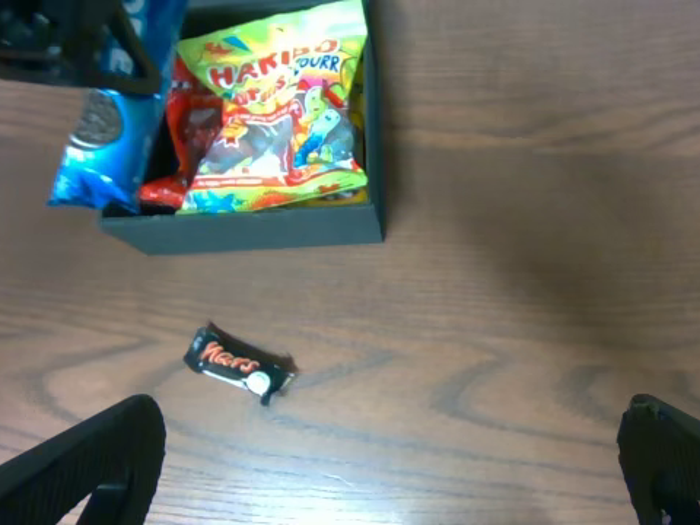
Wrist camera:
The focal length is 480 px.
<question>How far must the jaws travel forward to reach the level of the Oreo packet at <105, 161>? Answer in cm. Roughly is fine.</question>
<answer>21</answer>
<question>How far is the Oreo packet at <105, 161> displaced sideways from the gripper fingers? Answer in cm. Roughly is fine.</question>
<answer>17 left</answer>
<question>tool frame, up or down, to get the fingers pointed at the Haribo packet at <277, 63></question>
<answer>up</answer>
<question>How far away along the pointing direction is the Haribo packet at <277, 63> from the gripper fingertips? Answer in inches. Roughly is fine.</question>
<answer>12</answer>
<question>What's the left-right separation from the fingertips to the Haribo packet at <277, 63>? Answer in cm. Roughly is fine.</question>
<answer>8 left</answer>
